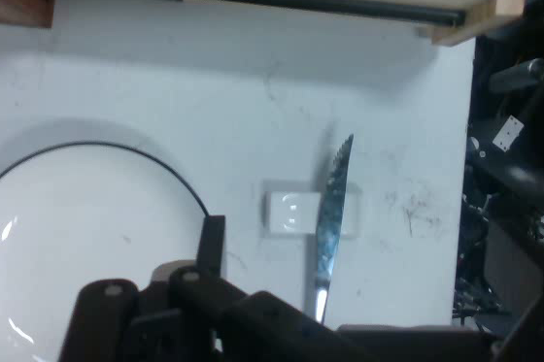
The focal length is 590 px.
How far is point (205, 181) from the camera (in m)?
0.430
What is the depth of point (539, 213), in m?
0.765
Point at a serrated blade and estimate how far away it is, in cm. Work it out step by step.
Pixel: (331, 207)
Edges: (317, 226), (340, 229)
Apparent size = sqrt((340 - 317)^2 + (229 - 226)^2) = 23 px
Actual size: about 1.6 cm
Distance = focal length * actual size / apparent size = 590 * 1.6 / 23 = 41.0 cm
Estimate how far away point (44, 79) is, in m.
0.427
